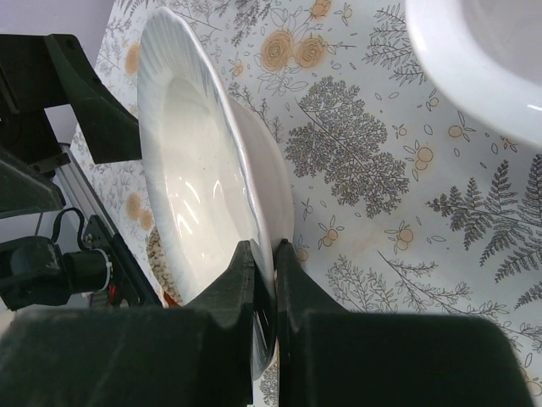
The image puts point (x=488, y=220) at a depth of 21.4 cm.
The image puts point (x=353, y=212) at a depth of 27.2 cm.
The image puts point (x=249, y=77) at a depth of 34.5 cm.
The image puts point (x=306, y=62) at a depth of 30.2 cm.
